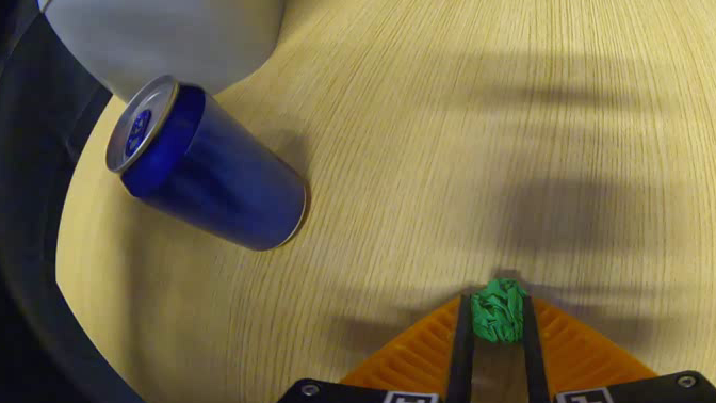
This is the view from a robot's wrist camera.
Prompt: I'm trying to figure out if the point at [375, 124] or the point at [533, 286] is closer to the camera. Which?
Response: the point at [533, 286]

Prompt: What distance separates the green paper at [499, 309] from the camera (metres)?
Response: 0.114 m

Prompt: Please report the distance between the lens and the point at [587, 110]. Use metres.
Response: 0.135 m

Prompt: What distance separates the green paper at [499, 309] from the point at [540, 312] (metres)?
Response: 0.016 m

Prompt: Camera distance of the point at [465, 57] (metres)?
Response: 0.176 m

